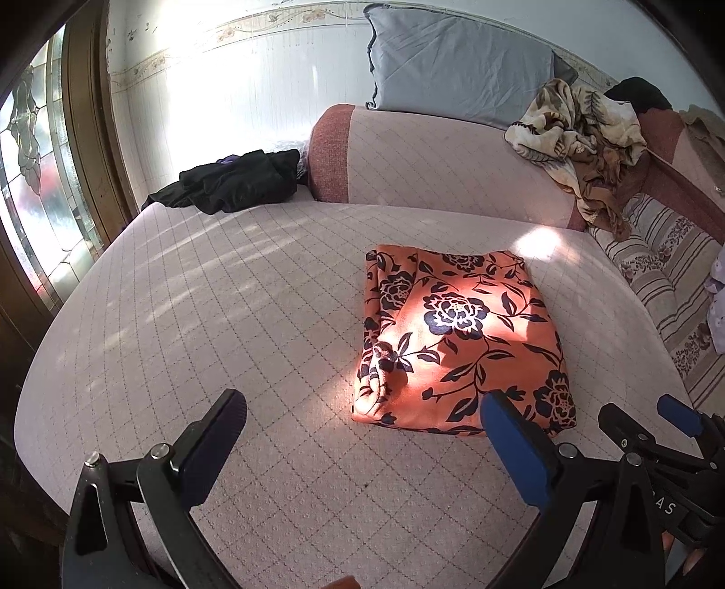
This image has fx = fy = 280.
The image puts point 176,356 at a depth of 293 mm.
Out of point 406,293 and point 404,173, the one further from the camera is point 404,173.
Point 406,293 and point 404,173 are 413 mm apart.
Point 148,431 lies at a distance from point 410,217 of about 588 mm.
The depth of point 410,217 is 566 mm.
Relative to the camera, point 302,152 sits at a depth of 625 mm.
